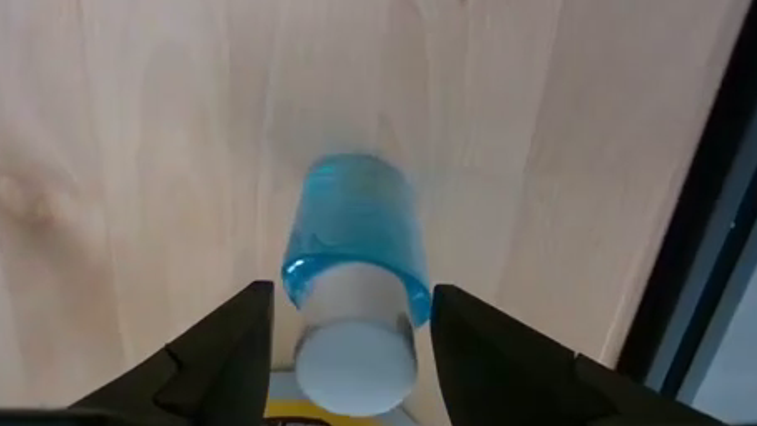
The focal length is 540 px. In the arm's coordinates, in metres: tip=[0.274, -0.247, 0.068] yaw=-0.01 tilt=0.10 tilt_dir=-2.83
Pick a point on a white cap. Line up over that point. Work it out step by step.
White cap: at (356, 365)
Spot straight below the gripper: (351, 305)
Offset right in the picture ≈ 0.001 m
Offset up in the picture ≈ -0.003 m
Picture right, in the arm's axes = (cos(yaw), sin(yaw)) = (cos(-0.01), sin(-0.01)) = (1.000, -0.010)
Picture up, in the arm's axes = (-sin(yaw), cos(yaw)) = (0.010, 1.000)
Move = offset right × picture right + offset up × picture up = 0.001 × (1.000, -0.010) + (-0.003) × (0.010, 1.000) = (0.001, -0.003) m
Goal = tip + move = (0.274, -0.247) + (0.001, -0.003) = (0.275, -0.250) m
Length of the move = √(0.001² + (-0.003)²) = 0.003 m
Lined up to begin with (within 0.02 m)? 0.003 < 0.02, so yes
